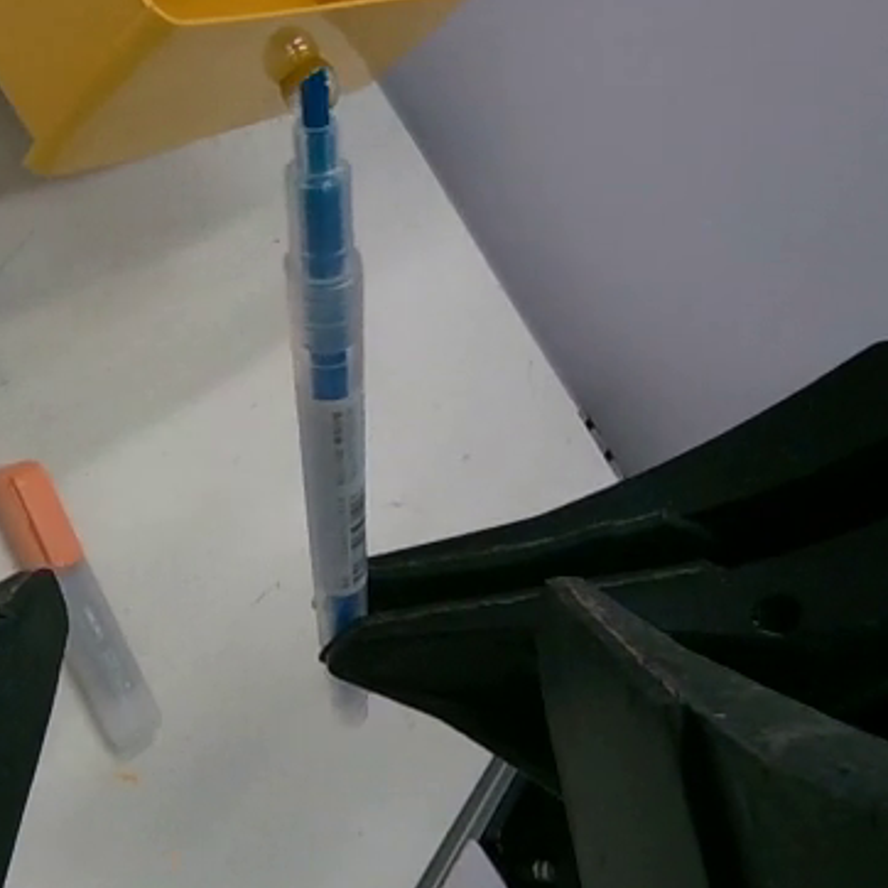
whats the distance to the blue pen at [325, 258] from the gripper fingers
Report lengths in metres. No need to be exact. 0.05
